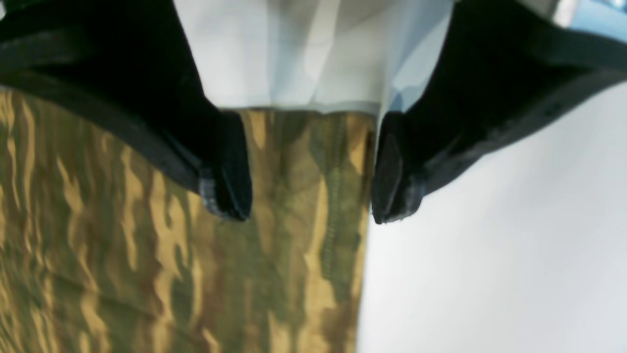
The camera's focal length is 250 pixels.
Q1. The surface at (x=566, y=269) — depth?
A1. 96 mm.

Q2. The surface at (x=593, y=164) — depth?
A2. 94 mm.

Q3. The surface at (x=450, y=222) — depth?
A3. 108 mm.

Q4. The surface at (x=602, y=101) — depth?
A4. 93 mm.

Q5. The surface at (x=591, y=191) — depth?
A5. 94 mm.

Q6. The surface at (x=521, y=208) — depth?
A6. 101 mm.

